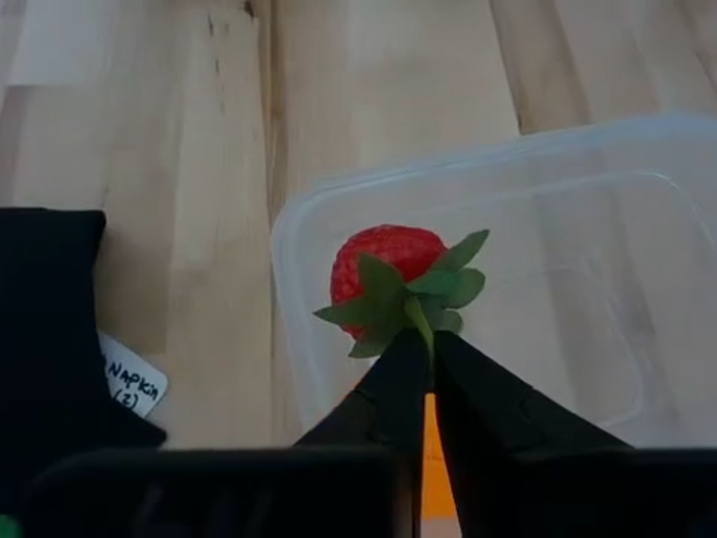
Depth of the point at (223, 371) from the viewer? In centimeters, please. Tell me briefly. Seen from the camera, the point at (223, 371) lies at a depth of 21.4 centimetres.
Depth of the point at (226, 304) from the viewer? In centimeters, please. Tell me briefly. Seen from the camera, the point at (226, 304) lies at a depth of 22.7 centimetres.
Depth of the point at (221, 513) from the viewer? In centimeters, please. Tell me briefly. Seen from the camera, the point at (221, 513) lies at a depth of 3.6 centimetres.
Depth of the point at (272, 93) from the viewer? In centimeters, please. Tell me briefly. Seen from the camera, the point at (272, 93) lies at a depth of 27.6 centimetres.
Depth of the point at (142, 392) from the viewer? In centimeters, please. Tell me briefly. Seen from the camera, the point at (142, 392) lies at a depth of 20.8 centimetres.
Depth of the point at (708, 139) from the viewer? In centimeters, please. Tell me briefly. Seen from the camera, the point at (708, 139) lies at a depth of 27.6 centimetres.
